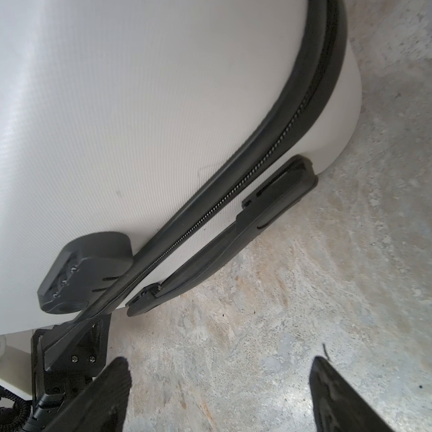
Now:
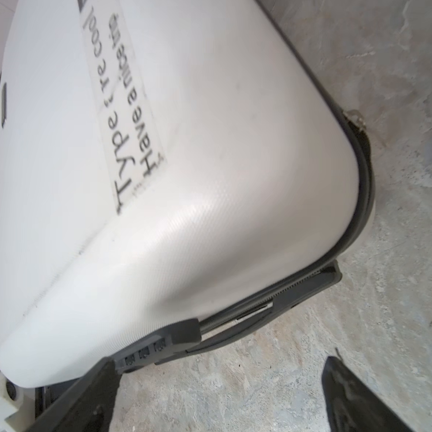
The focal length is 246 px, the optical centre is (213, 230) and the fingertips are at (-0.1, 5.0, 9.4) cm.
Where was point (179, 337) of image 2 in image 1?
[93, 250]
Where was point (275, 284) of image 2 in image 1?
[219, 185]
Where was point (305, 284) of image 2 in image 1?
[268, 192]
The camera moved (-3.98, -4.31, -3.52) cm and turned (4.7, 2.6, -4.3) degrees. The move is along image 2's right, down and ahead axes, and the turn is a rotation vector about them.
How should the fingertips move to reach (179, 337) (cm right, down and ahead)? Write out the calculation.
Same point in image 1: (93, 250)
Lens distortion: small
With the camera's turn undone = (93, 250) rotated by (-4.7, -2.6, 4.3) degrees = (76, 261)
Parallax in x = 76 - 179 = -103 px
Pixels from centre = 76 - 213 = -137 px
Depth = (focal length * move right - pixels from centre * move ahead) / parallax = (246 * (-3.98) - (-137) * (-3.52)) / (-103) = (-979.08 - 482.24) / (-103) = -1461.32 / (-103) = 14.2 cm
Right of the camera: about -1.9 cm
Down from the camera: about 5.7 cm
Offset = (right, down, depth) - fingertips = (-1.9, 5.7, 14.2) - (-0.1, 5.0, 9.4) = (-1.8, 0.7, 4.8) cm
Between the fingers? no
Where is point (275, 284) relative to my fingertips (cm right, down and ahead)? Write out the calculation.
Same point in image 1: (219, 185)
Lens distortion: small
With the camera's turn undone = (219, 185) rotated by (-4.7, -2.6, 4.3) degrees = (210, 206)
Parallax in y = 206 - 284 = -78 px
Pixels from centre = 206 - 230 = -24 px
Depth = (focal length * move down - pixels from centre * move ahead) / parallax = (246 * (-4.31) - (-24) * (-3.52)) / (-78) = (-1060.26 - 84.48) / (-78) = -1144.74 / (-78) = 14.7 cm
Right of the camera: about 3.7 cm
Down from the camera: about 3.0 cm
Offset = (right, down, depth) - fingertips = (3.7, 3.0, 14.7) - (-0.1, 5.0, 9.4) = (3.8, -2.0, 5.3) cm
Between the fingers? no
